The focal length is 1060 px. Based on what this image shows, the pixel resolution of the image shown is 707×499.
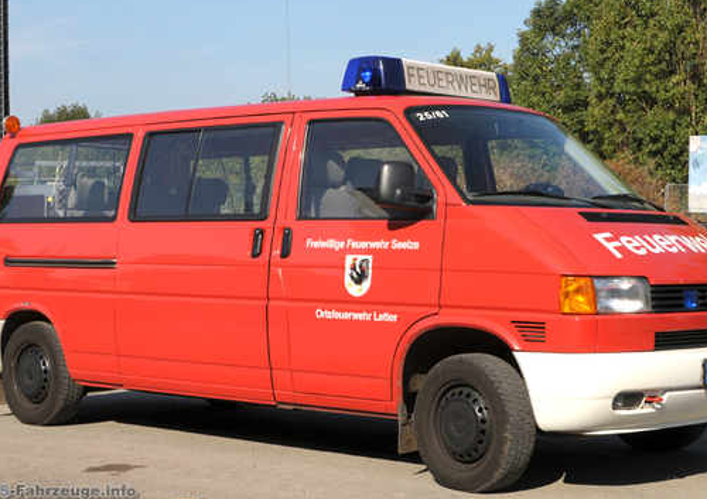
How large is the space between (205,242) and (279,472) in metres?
1.59

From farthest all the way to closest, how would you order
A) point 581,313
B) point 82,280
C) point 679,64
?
point 679,64
point 82,280
point 581,313

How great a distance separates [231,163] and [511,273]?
232 cm

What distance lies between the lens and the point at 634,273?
5571 mm

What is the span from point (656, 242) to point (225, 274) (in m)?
2.72

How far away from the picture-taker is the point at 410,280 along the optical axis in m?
6.09

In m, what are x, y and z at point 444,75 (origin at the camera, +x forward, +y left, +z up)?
(7.34, -0.63, 1.20)

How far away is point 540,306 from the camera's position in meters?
5.58

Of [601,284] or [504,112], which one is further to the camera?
[504,112]

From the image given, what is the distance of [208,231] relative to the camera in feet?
23.2

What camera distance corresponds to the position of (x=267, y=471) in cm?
659

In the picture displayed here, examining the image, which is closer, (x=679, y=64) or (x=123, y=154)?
(x=123, y=154)

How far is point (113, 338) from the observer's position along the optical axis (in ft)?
25.2

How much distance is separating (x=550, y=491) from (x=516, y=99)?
49.2m

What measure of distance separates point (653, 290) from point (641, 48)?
39.2 metres

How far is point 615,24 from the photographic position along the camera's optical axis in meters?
44.3

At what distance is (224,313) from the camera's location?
692 centimetres

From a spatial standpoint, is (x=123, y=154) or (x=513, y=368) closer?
(x=513, y=368)

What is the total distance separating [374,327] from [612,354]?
1.44 m

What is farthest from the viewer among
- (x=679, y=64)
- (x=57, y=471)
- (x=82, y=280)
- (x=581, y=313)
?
(x=679, y=64)

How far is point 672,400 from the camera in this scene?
5.67m

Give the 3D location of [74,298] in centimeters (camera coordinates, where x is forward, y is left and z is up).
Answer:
(794, 207, -37)

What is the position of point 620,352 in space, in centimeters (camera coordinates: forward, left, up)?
(551, -139, -54)
